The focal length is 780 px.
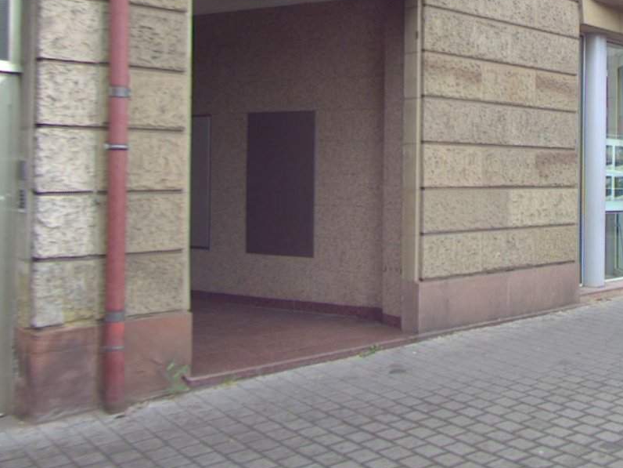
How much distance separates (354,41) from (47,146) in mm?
3499

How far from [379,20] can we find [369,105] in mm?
780

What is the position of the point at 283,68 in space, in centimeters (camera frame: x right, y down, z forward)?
(-28, -162, 792)

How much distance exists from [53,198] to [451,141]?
3.45m

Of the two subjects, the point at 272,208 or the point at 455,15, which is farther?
the point at 272,208

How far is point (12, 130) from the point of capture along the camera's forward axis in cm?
508

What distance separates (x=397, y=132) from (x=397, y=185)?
0.47m

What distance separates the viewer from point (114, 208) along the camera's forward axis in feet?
16.4

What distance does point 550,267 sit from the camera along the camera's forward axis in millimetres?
7802

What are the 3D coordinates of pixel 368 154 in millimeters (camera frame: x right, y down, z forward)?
(553, -733, 7426)

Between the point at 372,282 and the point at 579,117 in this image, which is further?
the point at 579,117

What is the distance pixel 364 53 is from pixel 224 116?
177 centimetres

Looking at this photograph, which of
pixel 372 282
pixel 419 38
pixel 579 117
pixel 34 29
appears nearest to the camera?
pixel 34 29

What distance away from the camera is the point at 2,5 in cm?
495

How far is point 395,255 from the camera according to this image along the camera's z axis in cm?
704

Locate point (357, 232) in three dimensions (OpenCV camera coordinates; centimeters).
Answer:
(46, -2, 757)

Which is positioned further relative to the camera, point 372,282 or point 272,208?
point 272,208

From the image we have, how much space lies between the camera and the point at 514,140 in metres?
7.37

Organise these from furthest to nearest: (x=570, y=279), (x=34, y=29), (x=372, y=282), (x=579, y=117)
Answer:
(x=579, y=117)
(x=570, y=279)
(x=372, y=282)
(x=34, y=29)

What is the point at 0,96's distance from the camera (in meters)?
5.04

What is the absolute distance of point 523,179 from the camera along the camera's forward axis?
745 cm

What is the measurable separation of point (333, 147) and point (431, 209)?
138cm

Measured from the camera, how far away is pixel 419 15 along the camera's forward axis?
6.63m
